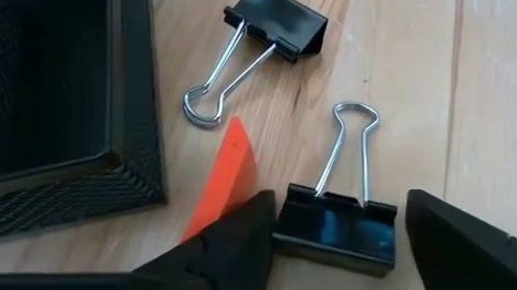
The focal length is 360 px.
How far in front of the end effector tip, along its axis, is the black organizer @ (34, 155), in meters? 0.010
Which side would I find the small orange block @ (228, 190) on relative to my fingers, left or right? left
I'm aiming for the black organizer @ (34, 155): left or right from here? left
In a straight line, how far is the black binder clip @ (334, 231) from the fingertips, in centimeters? 1.2
